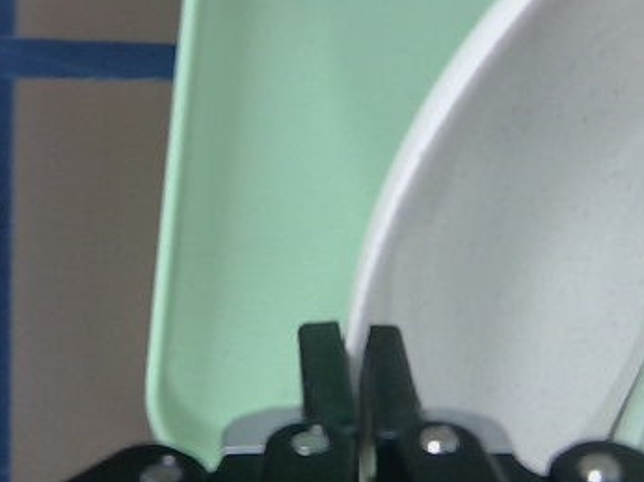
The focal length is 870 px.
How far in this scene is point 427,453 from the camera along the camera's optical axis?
0.115 m

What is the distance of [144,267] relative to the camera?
9.13 inches

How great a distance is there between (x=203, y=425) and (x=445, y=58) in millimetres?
125

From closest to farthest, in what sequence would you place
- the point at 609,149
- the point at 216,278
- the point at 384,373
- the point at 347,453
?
1. the point at 347,453
2. the point at 384,373
3. the point at 609,149
4. the point at 216,278

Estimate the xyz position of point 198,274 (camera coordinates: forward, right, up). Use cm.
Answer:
(23.7, -3.4, -0.9)

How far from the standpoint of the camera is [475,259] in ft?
0.561

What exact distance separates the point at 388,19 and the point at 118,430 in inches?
5.35

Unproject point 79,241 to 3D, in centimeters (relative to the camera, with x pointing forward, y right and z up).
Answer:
(22.4, -6.3, 0.0)

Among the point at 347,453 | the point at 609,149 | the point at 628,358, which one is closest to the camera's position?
the point at 347,453

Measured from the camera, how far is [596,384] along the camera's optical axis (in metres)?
0.198

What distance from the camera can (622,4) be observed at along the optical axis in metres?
0.150

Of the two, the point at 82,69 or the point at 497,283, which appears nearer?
the point at 497,283

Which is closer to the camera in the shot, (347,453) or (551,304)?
(347,453)

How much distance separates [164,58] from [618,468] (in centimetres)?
14.9

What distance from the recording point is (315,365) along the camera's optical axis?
14.1 centimetres

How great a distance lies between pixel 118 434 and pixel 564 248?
0.136m

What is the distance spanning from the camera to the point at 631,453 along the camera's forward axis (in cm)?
11.2

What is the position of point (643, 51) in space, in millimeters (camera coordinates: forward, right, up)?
(159, 59, 35)

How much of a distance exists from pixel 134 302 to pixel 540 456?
10.9cm

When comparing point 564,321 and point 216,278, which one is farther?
point 216,278

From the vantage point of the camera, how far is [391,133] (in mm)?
244

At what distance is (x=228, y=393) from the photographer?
0.252 m

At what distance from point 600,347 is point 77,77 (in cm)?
13.7
